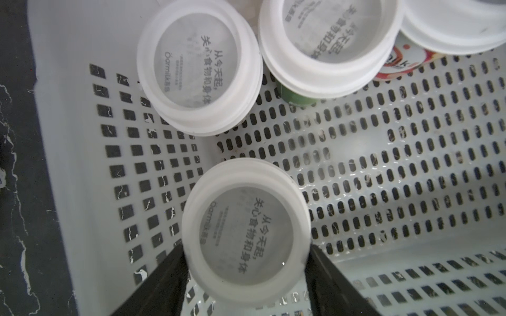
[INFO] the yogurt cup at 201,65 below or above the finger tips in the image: Above.
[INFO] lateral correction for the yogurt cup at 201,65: 3 centimetres left.
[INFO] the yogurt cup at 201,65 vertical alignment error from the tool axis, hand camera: 8 centimetres up.
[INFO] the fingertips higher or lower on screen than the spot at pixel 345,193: Lower.
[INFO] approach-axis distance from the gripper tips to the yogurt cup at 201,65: 5 centimetres.
